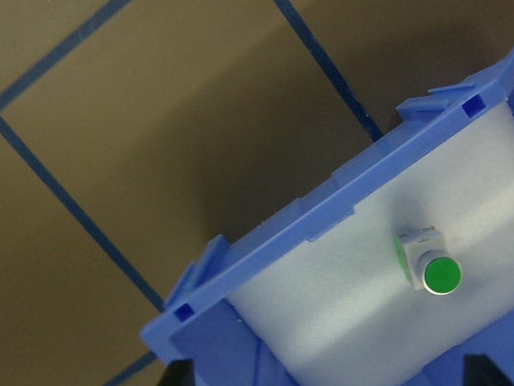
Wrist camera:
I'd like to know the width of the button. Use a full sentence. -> To grasp the button, the gripper must open about 2.8 centimeters.
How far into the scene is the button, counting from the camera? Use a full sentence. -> In camera coordinates, the button has a depth of 31.8 centimeters.
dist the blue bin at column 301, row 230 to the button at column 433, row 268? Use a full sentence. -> The vector from the blue bin to the button has a length of 12.8 centimeters.
